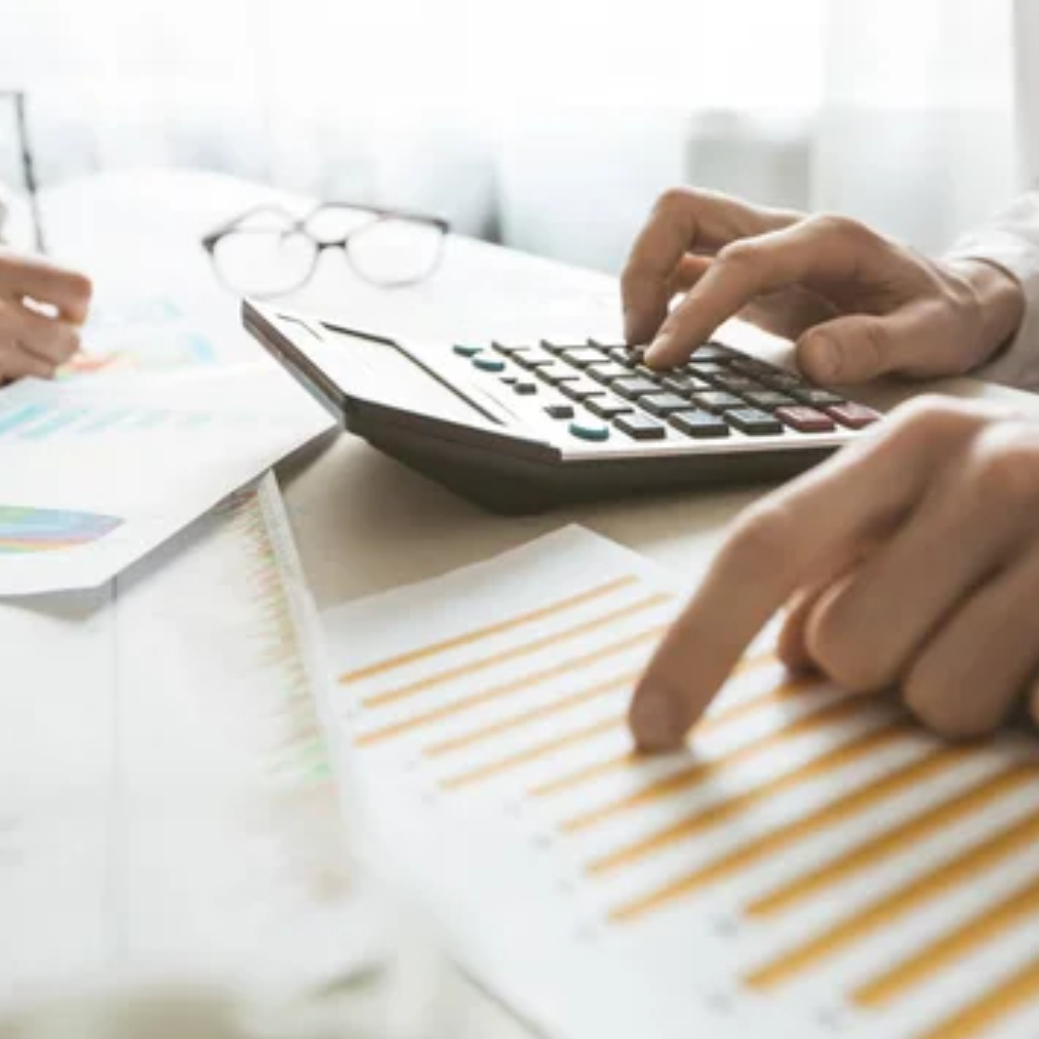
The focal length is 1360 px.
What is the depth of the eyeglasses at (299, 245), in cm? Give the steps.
Edge pixels: (201, 250), (450, 230)
Real span ≈ 18.6 cm
Span in pixels = √((450 - 201)² + (250 - 230)²) = 250 px
Distance = focal length · real span / span in pixels = 1360 · 18.6 / 250 = 101.2 cm
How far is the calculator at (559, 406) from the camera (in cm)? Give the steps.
Edge pixels: (278, 362), (880, 414)
Real span ≈ 21.4 cm
Span in pixels = √((880 - 278)² + (414 - 362)²) = 604 px
Distance = focal length · real span / span in pixels = 1360 · 21.4 / 604 = 48.2 cm
